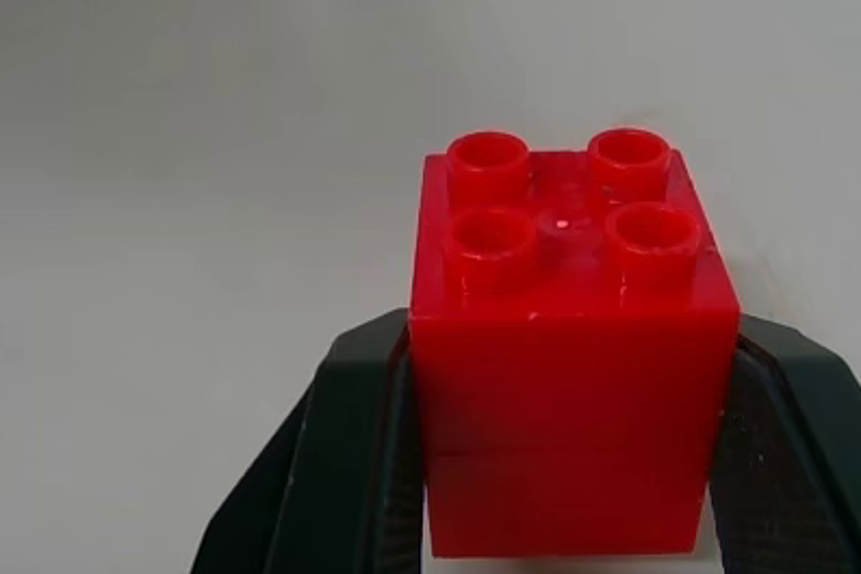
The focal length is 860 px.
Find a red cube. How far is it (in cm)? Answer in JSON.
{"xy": [571, 291], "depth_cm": 7.9}
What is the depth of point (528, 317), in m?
0.076
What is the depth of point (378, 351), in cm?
7.8
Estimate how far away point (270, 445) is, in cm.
7.1
